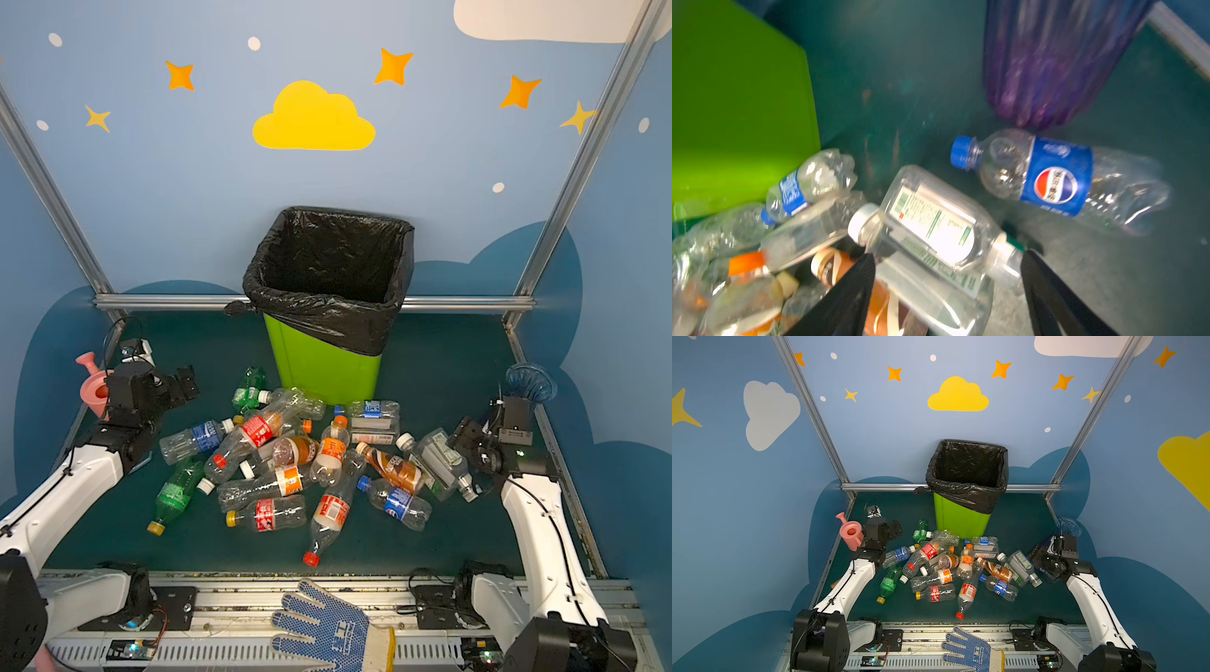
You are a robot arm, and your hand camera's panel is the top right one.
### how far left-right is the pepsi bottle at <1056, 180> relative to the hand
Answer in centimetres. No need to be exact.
right 9

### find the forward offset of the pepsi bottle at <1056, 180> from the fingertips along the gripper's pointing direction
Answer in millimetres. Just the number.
55

